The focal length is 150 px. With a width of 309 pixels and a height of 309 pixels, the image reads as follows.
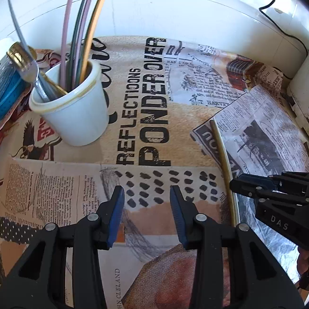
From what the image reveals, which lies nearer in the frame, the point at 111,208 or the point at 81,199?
the point at 111,208

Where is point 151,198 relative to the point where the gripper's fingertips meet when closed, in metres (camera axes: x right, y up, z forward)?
(0.003, -0.018, 0.036)

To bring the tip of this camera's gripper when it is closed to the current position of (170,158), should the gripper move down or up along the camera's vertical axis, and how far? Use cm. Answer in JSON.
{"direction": "up", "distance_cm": 2.8}

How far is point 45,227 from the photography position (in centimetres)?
5.9

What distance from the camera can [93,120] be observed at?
0.530ft

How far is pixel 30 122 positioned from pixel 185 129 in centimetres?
28.2

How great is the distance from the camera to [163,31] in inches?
9.30

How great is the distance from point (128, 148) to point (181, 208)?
0.399 feet

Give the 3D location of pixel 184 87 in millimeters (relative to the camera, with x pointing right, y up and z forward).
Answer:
(57, 124, 248)

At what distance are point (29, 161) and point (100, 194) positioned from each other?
0.140 m

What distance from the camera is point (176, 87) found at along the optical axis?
0.813 ft

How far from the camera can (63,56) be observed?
126 mm

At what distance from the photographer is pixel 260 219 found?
0.092 metres

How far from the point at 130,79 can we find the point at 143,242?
0.881ft

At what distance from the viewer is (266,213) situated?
87mm

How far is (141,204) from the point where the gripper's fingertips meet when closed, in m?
0.042

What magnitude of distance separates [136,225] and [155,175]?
6.4 centimetres

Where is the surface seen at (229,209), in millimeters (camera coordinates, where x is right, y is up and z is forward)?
(100, -72, 164)

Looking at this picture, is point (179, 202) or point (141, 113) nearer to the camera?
point (179, 202)

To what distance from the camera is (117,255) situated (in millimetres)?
136

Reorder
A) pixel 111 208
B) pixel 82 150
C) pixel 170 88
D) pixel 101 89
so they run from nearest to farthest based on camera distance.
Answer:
pixel 111 208 < pixel 101 89 < pixel 82 150 < pixel 170 88

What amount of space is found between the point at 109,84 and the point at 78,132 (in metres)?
0.132

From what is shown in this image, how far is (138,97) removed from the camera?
0.755 ft

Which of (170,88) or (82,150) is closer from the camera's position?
(82,150)

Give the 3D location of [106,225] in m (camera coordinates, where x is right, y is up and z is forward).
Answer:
(-0.027, -0.040, 0.072)

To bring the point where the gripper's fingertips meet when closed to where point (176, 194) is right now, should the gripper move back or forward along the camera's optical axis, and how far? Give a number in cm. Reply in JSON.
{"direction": "back", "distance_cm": 2.8}

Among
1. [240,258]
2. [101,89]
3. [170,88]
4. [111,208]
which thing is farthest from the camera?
[170,88]
